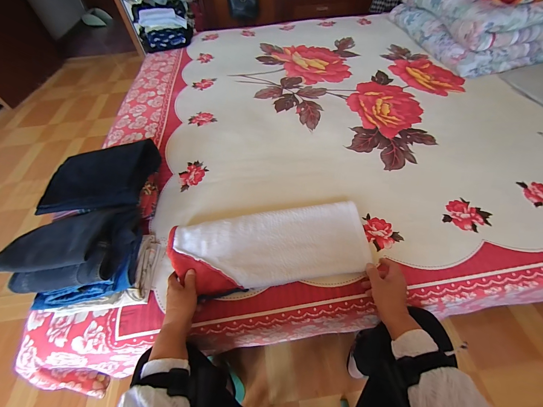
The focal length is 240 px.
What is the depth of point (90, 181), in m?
0.597
